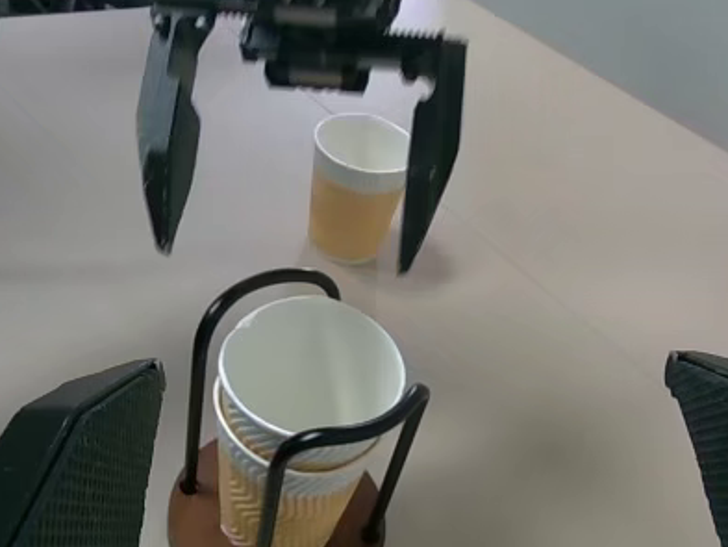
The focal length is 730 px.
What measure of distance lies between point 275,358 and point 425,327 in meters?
0.194

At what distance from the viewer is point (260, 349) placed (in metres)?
0.285

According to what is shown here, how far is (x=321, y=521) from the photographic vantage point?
0.295 m

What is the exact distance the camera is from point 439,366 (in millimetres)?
444

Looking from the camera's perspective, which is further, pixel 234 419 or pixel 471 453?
pixel 471 453

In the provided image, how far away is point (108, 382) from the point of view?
0.088 m

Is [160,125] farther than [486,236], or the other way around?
[486,236]

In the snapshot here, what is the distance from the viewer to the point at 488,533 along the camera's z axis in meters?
0.359

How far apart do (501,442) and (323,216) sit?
19.0cm

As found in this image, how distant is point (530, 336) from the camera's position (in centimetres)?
48.1

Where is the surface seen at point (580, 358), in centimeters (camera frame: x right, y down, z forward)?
(13.9, 5.5, 47.3)

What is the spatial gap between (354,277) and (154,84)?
27.3cm

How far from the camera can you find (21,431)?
7.4 centimetres

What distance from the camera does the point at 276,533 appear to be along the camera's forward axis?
0.959 ft

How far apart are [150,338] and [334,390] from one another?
0.535ft

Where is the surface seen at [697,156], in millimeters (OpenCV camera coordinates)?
(340, -119, 756)

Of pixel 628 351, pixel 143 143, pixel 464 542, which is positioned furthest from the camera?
pixel 628 351

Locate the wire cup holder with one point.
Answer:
(284, 536)
